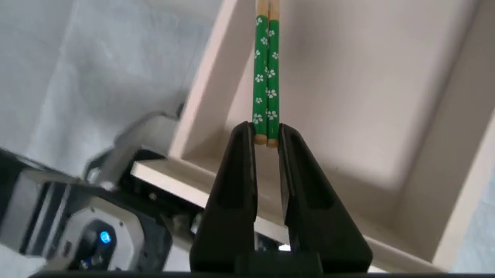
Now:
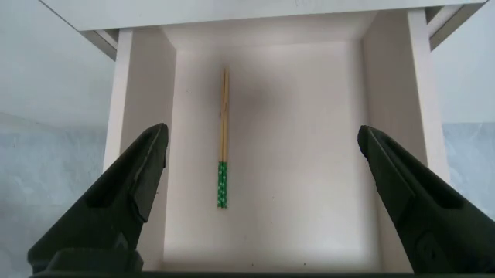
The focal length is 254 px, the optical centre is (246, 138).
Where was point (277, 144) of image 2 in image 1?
[353, 62]
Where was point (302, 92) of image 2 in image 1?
[397, 19]
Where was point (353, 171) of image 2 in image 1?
[415, 107]
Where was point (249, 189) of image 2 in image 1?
[314, 94]
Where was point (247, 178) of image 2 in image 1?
[315, 84]
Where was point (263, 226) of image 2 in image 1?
[315, 128]
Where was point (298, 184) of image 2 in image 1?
[358, 103]
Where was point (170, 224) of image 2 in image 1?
[238, 102]
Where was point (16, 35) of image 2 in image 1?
out of view
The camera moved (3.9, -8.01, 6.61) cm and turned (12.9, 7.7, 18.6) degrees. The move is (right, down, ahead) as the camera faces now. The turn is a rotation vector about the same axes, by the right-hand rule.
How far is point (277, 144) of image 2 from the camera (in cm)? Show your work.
Same point in image 1: (353, 62)
Lens distortion: small
Without the rotation = (353, 62) rotated by (-12.9, -7.7, -18.6) degrees = (293, 100)
Shift in y = 100 - 144 = -44 px
Pixels from centre = 100 - 138 = -38 px
Depth = (focal length × move down - pixels from centre × move ahead) / shift = (254 × (-8.01) - (-38) × 6.61) / (-44) = (-2034.54 - (-251.18)) / (-44) = -1783.36 / (-44) = 40.5 cm
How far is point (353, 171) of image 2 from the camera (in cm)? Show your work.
Same point in image 1: (415, 107)
Lens distortion: small
Without the rotation = (415, 107) rotated by (-12.9, -7.7, -18.6) degrees = (359, 121)
Shift in y = 121 - 171 = -50 px
Pixels from centre = 121 - 138 = -17 px
Depth = (focal length × move down - pixels from centre × move ahead) / shift = (254 × (-8.01) - (-17) × 6.61) / (-50) = (-2034.54 - (-112.37)) / (-50) = -1922.17 / (-50) = 38.4 cm
